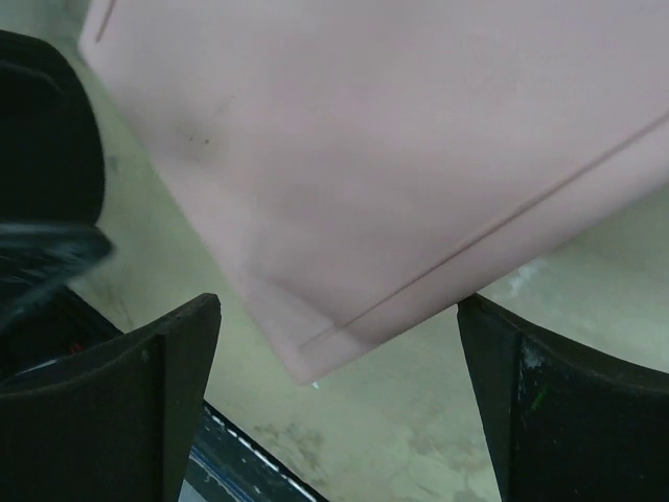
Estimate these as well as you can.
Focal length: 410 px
Which is closest to the camera between the surface at (350, 430) and the surface at (169, 407)? -> The surface at (169, 407)
What's the depth of the surface at (598, 99) in this frame? -> 9.1 cm
Measure the straight-line distance from the surface at (169, 407) to the surface at (392, 28). -> 11.7 cm
Please tell me the depth of the surface at (122, 49) as seen from the camera. -> 17.3 cm
What distance is the surface at (127, 395) from the camera at? -> 8.5 cm
What depth does the camera see the surface at (392, 28) at? -> 11.2 cm
